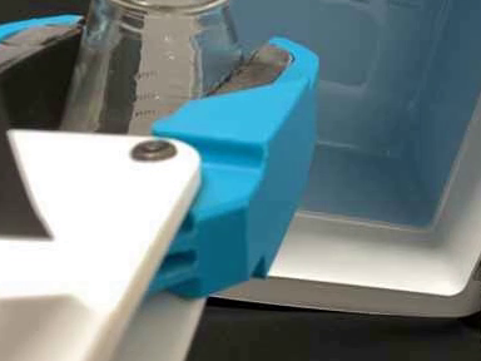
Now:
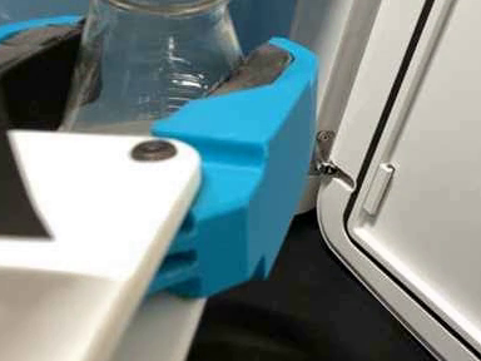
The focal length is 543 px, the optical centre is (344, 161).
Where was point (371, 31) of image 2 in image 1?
out of view
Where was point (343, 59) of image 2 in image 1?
out of view
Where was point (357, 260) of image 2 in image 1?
out of view
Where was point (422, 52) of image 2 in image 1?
out of view
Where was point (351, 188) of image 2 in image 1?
out of view
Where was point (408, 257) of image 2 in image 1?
out of view
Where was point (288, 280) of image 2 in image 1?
out of view
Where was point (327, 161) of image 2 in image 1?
out of view
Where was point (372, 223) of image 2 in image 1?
out of view
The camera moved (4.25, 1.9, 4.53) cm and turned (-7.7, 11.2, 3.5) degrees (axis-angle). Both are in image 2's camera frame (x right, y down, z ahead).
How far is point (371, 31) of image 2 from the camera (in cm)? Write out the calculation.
In image 1: out of view, so can't triangulate
Estimated depth ≈ 31.0 cm
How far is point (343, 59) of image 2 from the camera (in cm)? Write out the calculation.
In image 1: out of view, so can't triangulate
Estimated depth ≈ 32.1 cm
